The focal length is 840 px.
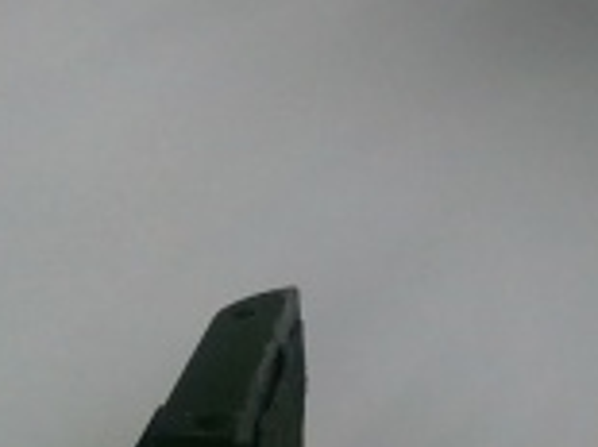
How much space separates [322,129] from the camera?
0.898 feet

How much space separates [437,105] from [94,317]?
13.2 centimetres

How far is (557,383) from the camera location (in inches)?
8.47

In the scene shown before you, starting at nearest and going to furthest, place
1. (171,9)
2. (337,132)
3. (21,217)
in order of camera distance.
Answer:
(21,217) < (337,132) < (171,9)

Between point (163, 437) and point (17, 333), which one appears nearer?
point (163, 437)

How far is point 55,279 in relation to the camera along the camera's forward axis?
0.762ft

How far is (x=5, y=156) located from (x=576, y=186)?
17.4 cm

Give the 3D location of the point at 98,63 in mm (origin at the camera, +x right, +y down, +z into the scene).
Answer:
(-64, -51, 289)

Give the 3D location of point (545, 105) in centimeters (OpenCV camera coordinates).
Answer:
(8.5, -4.0, 28.5)

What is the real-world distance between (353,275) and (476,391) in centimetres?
4.8

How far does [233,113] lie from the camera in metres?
0.276

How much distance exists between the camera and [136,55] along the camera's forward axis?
0.292 m

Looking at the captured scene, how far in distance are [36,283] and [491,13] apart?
0.191 meters

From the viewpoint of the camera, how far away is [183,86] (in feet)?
0.930

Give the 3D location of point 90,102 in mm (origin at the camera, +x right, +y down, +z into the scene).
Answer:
(-64, -37, 277)

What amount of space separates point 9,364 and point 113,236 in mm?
46

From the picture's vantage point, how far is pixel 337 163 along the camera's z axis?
0.264 metres

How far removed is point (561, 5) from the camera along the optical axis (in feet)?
1.059

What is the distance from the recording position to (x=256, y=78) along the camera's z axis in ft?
0.944

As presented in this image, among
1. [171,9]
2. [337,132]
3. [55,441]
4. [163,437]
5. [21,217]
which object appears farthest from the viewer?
[171,9]

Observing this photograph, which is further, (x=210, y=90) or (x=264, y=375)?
(x=210, y=90)

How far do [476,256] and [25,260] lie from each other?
12.6 cm

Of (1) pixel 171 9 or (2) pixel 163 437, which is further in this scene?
(1) pixel 171 9
